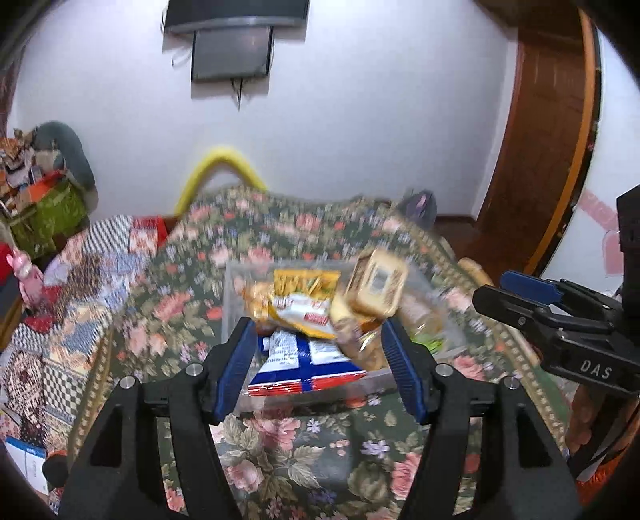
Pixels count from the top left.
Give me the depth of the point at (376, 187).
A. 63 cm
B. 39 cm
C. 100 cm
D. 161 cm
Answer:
D
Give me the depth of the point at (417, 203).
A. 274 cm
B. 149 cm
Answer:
B
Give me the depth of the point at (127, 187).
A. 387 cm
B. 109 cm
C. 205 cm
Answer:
B
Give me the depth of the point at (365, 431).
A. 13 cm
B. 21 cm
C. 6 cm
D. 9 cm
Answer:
B
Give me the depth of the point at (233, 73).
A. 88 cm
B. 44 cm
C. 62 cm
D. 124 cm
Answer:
A
